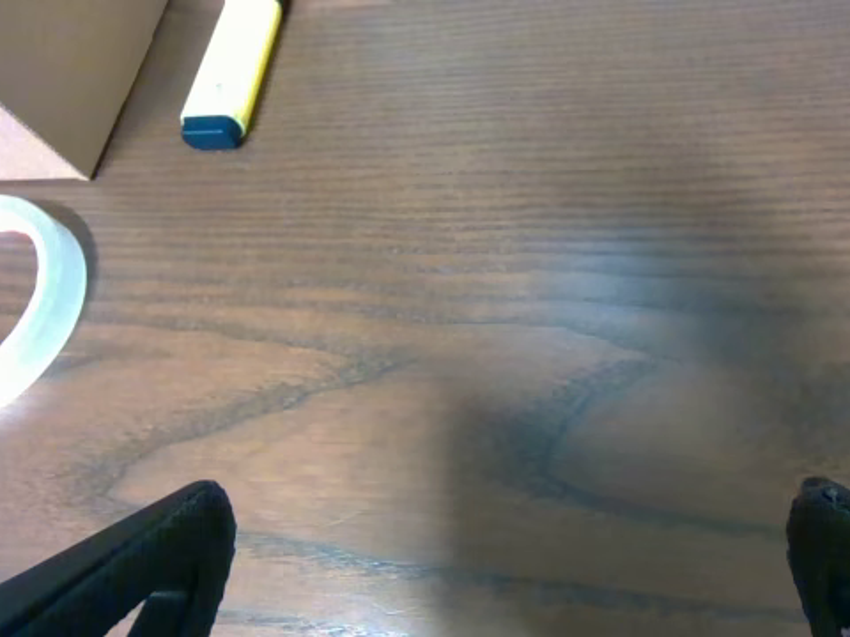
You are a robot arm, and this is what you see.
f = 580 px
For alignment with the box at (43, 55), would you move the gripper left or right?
left
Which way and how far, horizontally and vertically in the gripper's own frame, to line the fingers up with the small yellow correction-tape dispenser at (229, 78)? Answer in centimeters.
11.8 left and 6.2 up
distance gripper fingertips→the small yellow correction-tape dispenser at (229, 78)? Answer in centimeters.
23.2
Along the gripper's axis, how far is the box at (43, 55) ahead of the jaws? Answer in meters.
0.169
